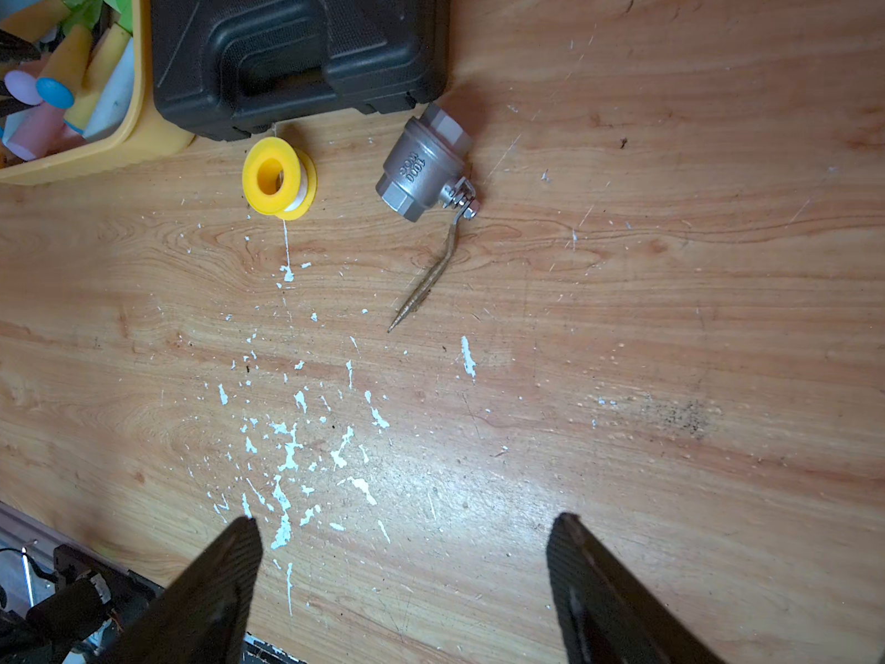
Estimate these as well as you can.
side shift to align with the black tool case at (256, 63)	11.8 cm left
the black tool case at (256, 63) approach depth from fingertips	27.9 cm
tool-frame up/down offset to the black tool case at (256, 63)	12.8 cm up
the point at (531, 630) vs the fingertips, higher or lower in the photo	lower
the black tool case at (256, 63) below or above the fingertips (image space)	above
